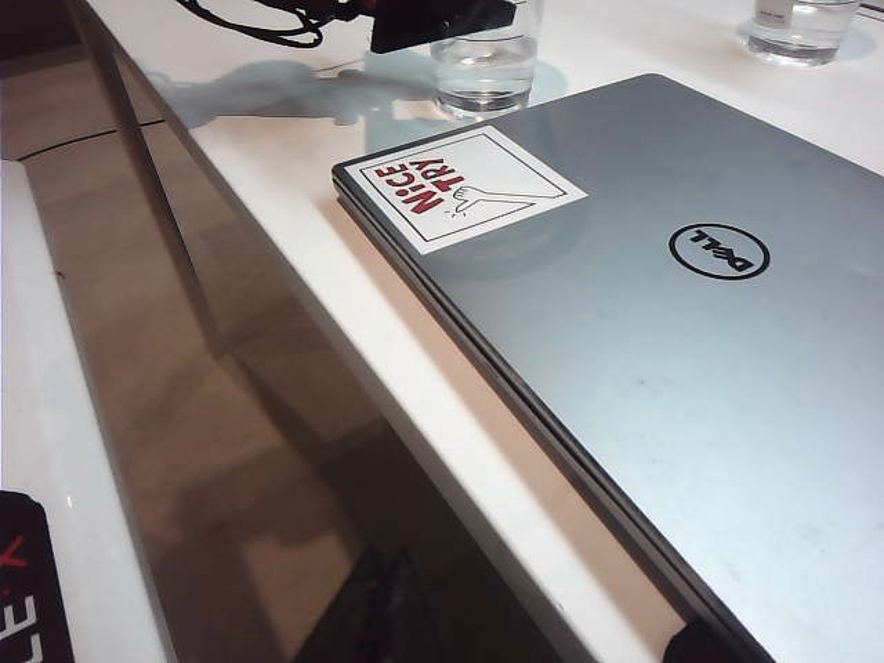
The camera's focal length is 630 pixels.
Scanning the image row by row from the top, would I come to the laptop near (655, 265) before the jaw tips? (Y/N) Y.
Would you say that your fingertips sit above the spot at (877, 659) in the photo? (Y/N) Y.
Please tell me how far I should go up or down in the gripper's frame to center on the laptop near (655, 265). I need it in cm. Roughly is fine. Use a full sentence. The up/down offset of the laptop near (655, 265) from the tool axis, in the gripper frame, is 3 centimetres down.
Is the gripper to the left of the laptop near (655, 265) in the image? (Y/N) Y
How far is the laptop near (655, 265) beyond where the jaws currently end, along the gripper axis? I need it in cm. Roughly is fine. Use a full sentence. Measured along the approach axis, the fingertips are short of the laptop near (655, 265) by 17 centimetres.
